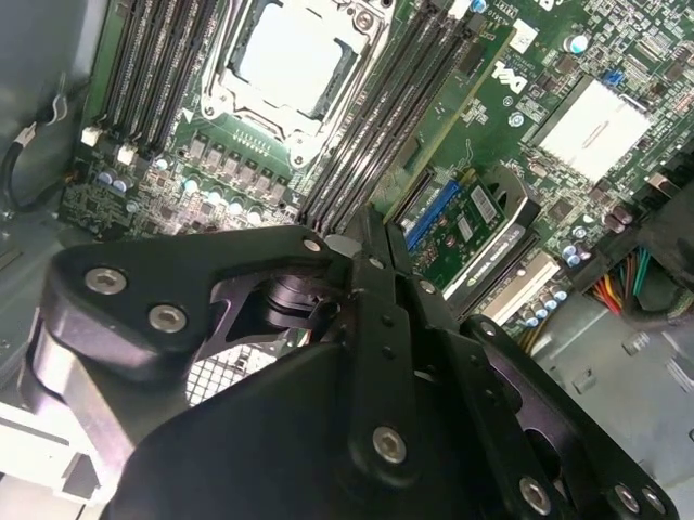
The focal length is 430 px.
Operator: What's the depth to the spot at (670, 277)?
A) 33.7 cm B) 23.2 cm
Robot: B
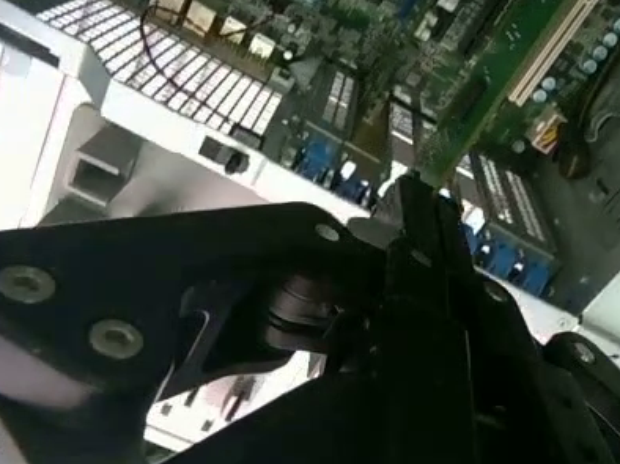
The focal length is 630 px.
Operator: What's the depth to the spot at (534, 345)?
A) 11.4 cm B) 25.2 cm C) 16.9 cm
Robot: A
